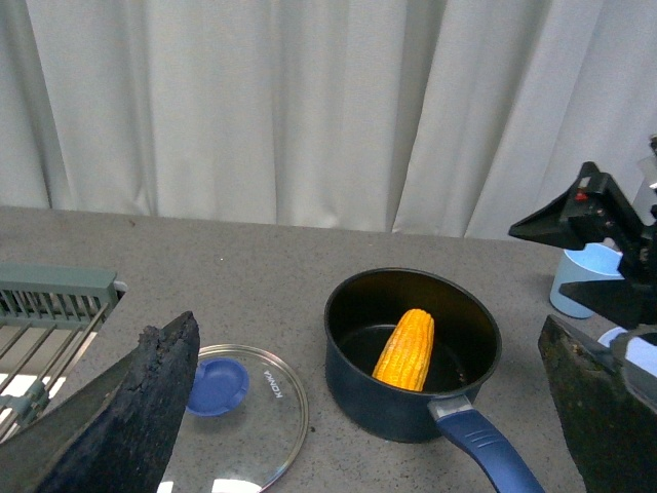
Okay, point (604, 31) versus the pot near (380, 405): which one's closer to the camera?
the pot near (380, 405)
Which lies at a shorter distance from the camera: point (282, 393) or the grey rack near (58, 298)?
point (282, 393)
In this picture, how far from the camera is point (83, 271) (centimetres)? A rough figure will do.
57 cm
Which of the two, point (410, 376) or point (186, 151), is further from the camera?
point (186, 151)
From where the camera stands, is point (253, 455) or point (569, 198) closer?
point (569, 198)
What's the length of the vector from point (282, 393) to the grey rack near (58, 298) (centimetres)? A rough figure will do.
37 cm
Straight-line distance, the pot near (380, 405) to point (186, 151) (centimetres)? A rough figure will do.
49 cm
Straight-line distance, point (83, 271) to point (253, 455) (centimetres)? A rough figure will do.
38 cm
